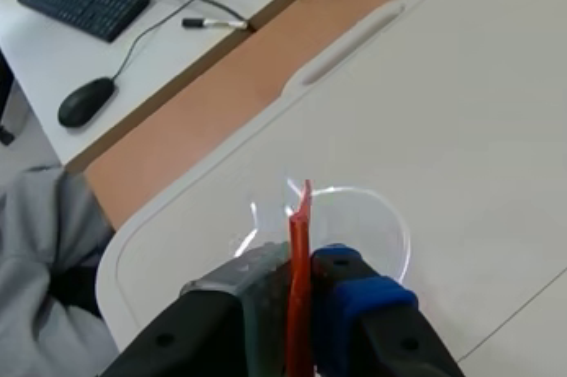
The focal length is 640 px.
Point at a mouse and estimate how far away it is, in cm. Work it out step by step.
Pixel: (77, 110)
Edge pixels: (62, 124), (109, 78)
Size in the image = sqrt((109 - 62)^2 + (124 - 78)^2) = 66 px
Real size: about 10.2 cm
Depth = focal length * real size / size in the image = 640 * 10.2 / 66 = 98.9 cm
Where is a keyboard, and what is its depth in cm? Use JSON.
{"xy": [95, 5], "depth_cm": 116.6}
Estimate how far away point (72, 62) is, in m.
1.11
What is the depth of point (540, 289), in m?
0.34
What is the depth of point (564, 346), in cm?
32.2
